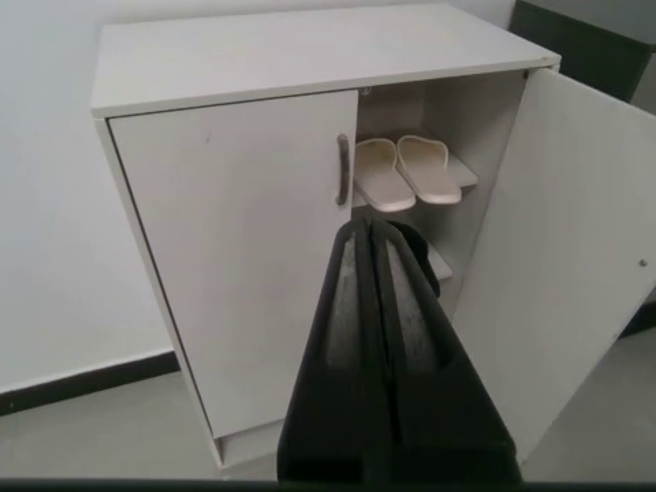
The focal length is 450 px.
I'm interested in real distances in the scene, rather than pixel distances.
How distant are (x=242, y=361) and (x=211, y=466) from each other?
1.223 ft

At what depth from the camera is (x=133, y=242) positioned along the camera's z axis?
2.563ft

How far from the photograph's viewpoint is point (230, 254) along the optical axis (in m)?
0.524

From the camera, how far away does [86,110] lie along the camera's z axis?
62.0 cm

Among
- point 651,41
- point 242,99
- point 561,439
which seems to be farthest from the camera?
point 561,439

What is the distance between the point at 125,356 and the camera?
0.963 metres

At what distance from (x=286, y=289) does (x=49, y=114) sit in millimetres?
403

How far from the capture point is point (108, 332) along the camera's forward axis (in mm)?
908

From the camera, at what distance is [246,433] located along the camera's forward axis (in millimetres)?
918

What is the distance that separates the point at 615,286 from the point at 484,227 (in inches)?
8.77

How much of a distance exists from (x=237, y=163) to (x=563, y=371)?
20.41 inches

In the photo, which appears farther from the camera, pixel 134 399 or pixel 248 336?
pixel 134 399

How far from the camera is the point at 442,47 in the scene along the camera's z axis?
1.676 feet

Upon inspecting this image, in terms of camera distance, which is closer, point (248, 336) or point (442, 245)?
point (248, 336)

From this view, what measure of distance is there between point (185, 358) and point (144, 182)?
28.5cm

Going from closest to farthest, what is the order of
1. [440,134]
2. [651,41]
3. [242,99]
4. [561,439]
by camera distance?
[242,99] < [651,41] < [440,134] < [561,439]

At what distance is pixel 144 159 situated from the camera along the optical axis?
0.412m

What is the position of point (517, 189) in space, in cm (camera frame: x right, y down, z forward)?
(25.8, -7.8, 60.6)

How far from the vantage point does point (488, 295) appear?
0.728 meters

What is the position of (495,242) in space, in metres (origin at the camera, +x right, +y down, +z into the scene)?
(0.255, -0.006, 0.679)

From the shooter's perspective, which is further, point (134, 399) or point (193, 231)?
point (134, 399)

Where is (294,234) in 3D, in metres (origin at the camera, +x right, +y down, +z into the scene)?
(-0.040, -0.014, 0.539)

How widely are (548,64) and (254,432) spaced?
0.828 metres
